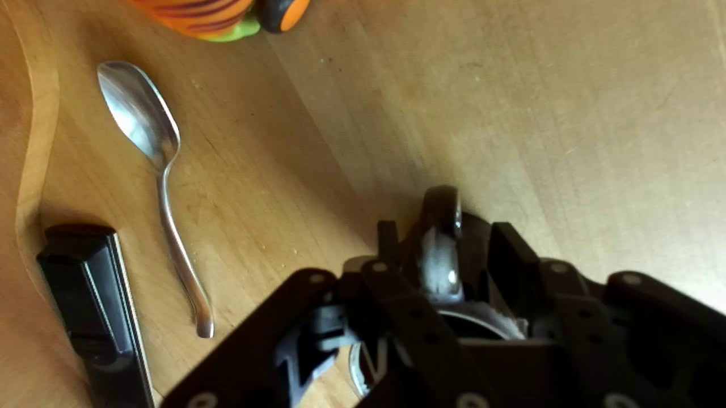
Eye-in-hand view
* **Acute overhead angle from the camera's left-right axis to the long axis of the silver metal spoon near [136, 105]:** 88°
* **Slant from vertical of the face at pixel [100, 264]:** 15°
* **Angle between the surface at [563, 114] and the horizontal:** 0°
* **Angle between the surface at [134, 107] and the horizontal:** 11°
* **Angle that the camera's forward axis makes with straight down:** 30°
